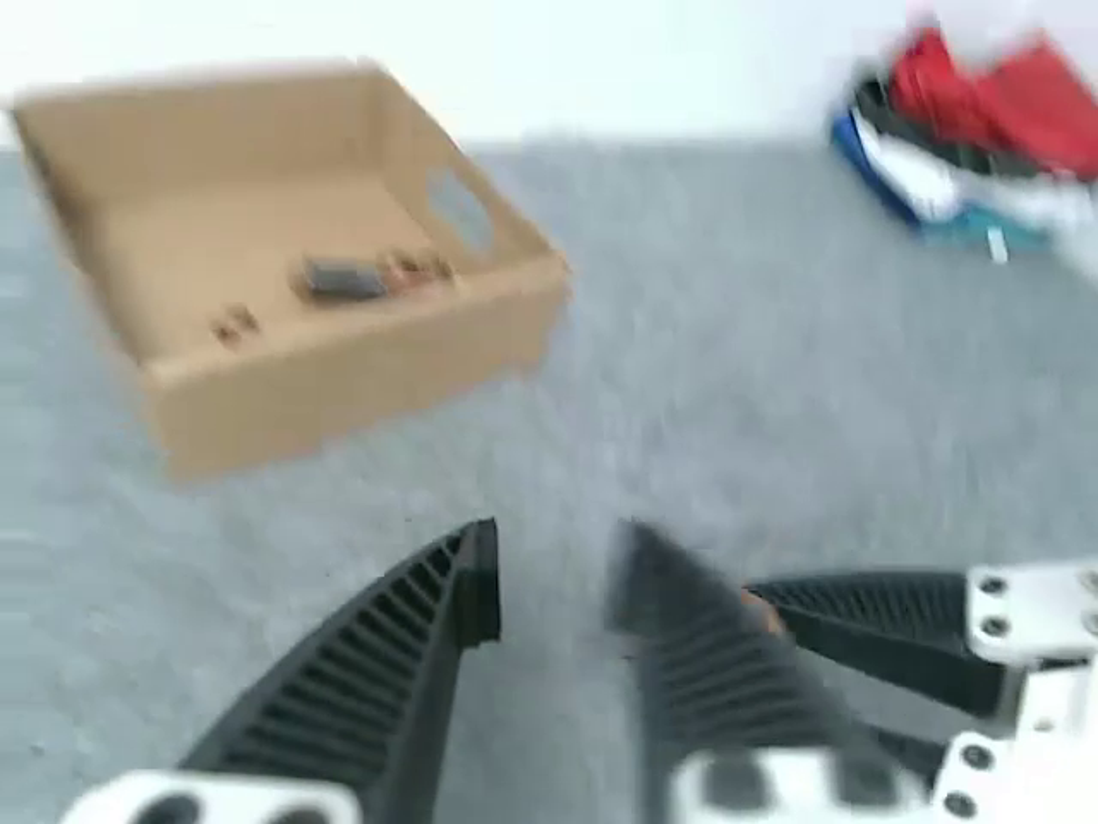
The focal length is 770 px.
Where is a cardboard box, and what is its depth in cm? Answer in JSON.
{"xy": [193, 193], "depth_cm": 43.2}
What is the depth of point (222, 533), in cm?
30.8
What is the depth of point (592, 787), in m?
0.280
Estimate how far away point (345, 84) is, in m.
0.443
